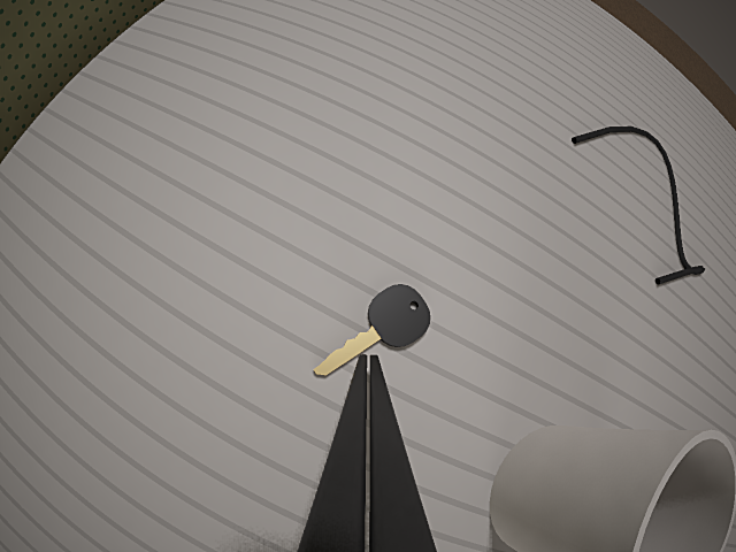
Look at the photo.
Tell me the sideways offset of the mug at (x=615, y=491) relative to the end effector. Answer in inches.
Right: 3.0 inches
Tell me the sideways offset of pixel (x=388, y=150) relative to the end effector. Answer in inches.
Right: 0.4 inches
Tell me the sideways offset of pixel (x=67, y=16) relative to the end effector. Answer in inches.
Left: 8.3 inches
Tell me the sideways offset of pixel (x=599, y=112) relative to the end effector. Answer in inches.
Right: 7.3 inches
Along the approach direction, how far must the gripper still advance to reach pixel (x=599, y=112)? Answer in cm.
15.0 centimetres
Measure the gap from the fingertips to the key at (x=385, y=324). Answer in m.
0.020 metres
